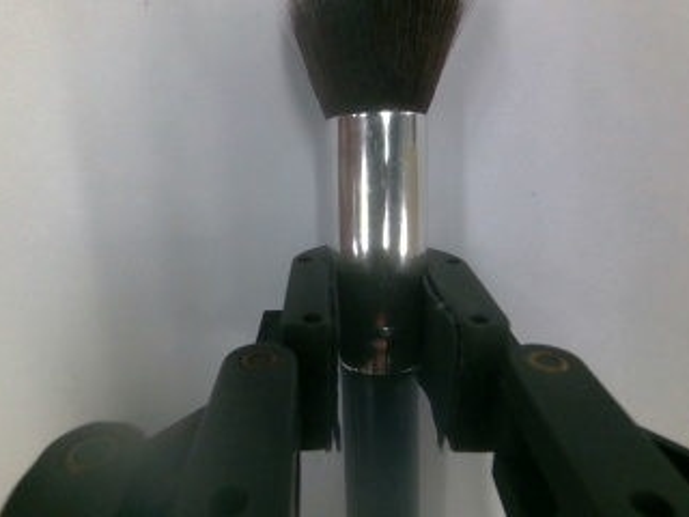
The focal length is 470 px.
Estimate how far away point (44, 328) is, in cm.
11.4
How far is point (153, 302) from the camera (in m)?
0.11
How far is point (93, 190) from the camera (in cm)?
10.9
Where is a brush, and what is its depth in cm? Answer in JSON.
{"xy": [373, 42], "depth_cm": 7.3}
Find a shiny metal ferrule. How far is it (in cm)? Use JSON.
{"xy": [380, 134], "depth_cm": 7.5}
